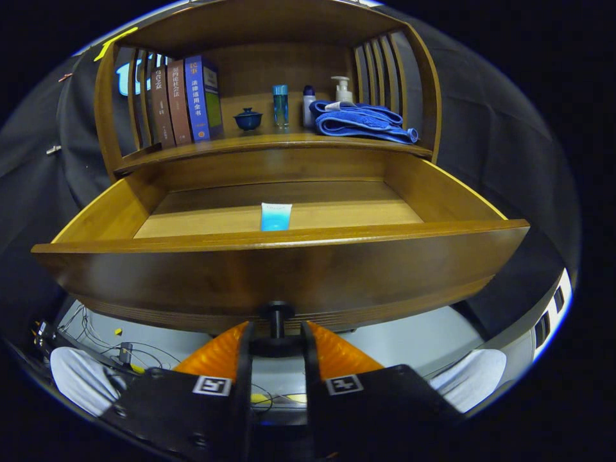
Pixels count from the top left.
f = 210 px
As seen in the photo, which lies farther from the camera: the spot at pixel (148, 251) or the countertop at (223, 145)?
The countertop at (223, 145).

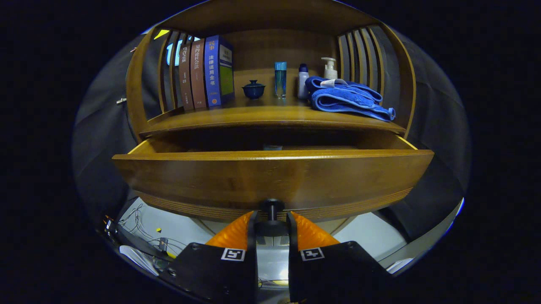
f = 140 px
As seen in the photo, which lies farther from the camera: the wooden drawer at (270, 179) or the counter at (262, 115)?
The counter.

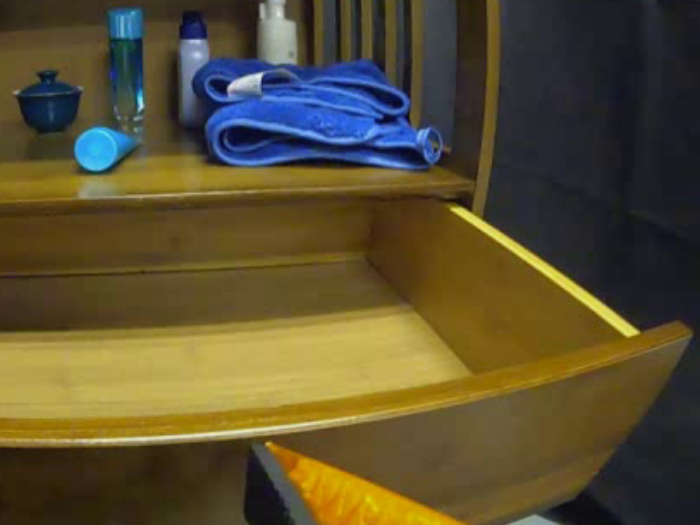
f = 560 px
As seen in the photo, which lies farther from the camera: the counter at (30, 188) or the pump bottle at (272, 23)?
The pump bottle.

